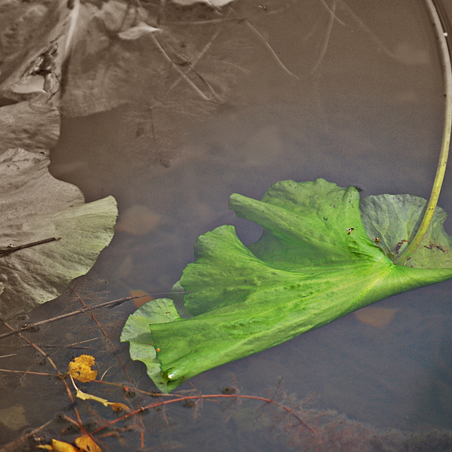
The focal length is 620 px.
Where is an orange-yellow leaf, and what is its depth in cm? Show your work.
Location: (100, 401)
Opposite edges: (76, 392), (130, 410)
Size in pixels = sqrt((130 - 76)^2 + (410 - 392)^2) = 57 px
Actual size ≈ 4.2 cm
Distance from the camera = focal length * actual size / size in pixels = 620 * 4.2 / 57 = 45.7 cm
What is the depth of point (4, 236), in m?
0.580
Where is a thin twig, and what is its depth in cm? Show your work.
Location: (214, 395)
Opposite edges: (90, 432), (293, 410)
Size in pixels = sqrt((293 - 90)^2 + (432 - 410)^2) = 204 px
Actual size ≈ 15.1 cm
Distance from the camera = focal length * actual size / size in pixels = 620 * 15.1 / 204 = 45.9 cm
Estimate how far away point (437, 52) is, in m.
0.665
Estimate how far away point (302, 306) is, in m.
0.498
